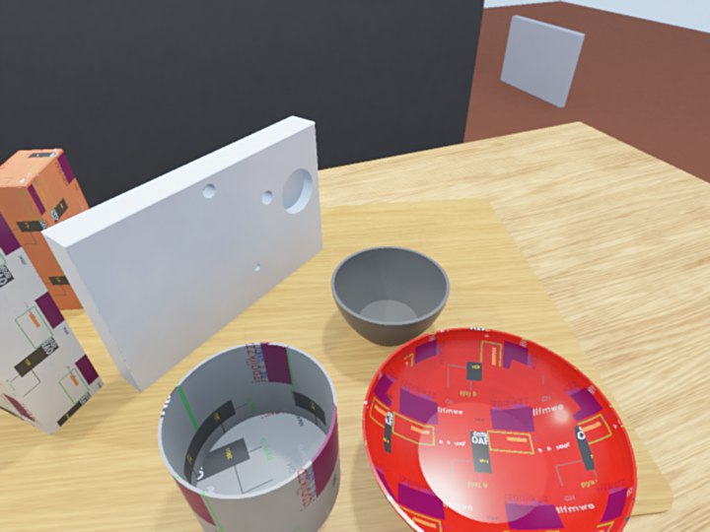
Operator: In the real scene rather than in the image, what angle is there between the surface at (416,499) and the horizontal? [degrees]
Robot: 37 degrees
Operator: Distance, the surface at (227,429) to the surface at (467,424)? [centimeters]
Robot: 15.1 centimeters
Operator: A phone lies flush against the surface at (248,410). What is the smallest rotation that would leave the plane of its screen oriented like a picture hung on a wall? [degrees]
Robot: 0 degrees
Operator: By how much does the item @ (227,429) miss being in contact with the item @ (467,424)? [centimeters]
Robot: 1.3 centimeters
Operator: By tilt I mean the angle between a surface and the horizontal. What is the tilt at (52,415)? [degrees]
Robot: 90 degrees
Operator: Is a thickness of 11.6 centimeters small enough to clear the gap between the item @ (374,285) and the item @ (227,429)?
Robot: no
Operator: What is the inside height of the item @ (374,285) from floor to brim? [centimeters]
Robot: 4.1 centimeters
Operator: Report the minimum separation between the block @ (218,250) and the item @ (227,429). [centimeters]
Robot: 7.0 centimeters
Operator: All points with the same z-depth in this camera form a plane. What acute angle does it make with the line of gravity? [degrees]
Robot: 39 degrees
